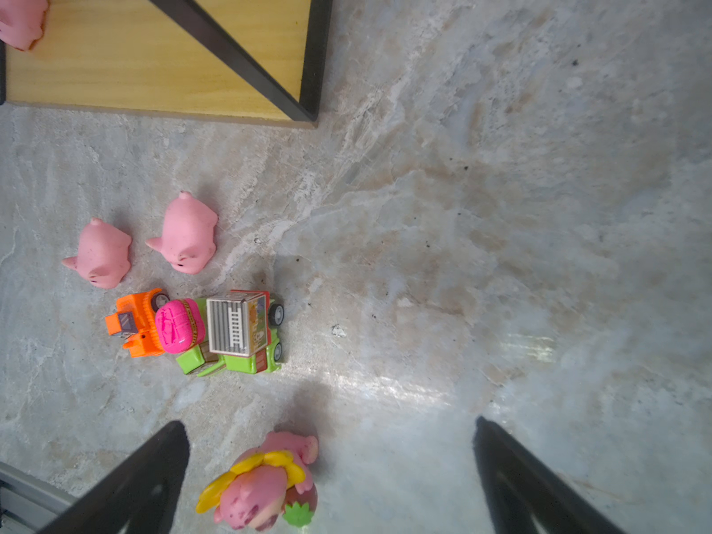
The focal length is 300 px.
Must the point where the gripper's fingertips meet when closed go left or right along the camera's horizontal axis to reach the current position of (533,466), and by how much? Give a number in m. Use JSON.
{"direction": "right", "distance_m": 0.050}

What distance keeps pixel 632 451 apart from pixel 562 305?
0.069 m

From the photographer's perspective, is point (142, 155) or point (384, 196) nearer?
point (384, 196)

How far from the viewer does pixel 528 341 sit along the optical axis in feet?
0.513

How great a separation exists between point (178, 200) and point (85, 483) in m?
0.272

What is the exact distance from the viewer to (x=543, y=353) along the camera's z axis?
0.155 metres

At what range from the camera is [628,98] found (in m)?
0.139

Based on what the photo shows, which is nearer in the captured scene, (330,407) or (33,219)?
(330,407)

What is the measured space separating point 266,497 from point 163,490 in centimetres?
8.7

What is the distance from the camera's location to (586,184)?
0.145m

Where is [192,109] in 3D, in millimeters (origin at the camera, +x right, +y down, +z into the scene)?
(-104, -93, 181)

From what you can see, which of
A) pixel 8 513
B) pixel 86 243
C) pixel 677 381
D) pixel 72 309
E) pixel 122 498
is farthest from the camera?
pixel 8 513

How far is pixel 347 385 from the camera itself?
0.182m

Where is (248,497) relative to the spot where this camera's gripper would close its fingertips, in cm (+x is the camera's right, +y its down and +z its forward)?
(-4.4, 5.5, 4.7)

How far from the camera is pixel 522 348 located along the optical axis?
15.7 centimetres

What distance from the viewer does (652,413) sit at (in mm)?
146

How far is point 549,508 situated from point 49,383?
0.380 metres

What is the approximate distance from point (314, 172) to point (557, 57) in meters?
0.126

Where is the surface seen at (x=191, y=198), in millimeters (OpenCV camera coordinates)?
(-102, -39, 177)

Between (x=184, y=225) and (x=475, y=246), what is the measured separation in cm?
16.6

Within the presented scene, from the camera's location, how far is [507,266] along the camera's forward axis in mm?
156

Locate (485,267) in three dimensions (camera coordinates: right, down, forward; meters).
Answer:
(0.065, 0.000, 0.158)

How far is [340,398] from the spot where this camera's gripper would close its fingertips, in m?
0.093

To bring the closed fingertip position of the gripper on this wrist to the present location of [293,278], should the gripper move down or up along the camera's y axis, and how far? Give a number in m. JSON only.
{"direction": "up", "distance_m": 0.044}

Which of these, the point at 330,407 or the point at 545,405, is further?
the point at 330,407

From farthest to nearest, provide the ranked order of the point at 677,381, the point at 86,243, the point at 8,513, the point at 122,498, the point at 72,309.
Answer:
the point at 8,513 > the point at 72,309 > the point at 86,243 > the point at 677,381 > the point at 122,498

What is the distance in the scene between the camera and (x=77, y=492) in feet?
0.838
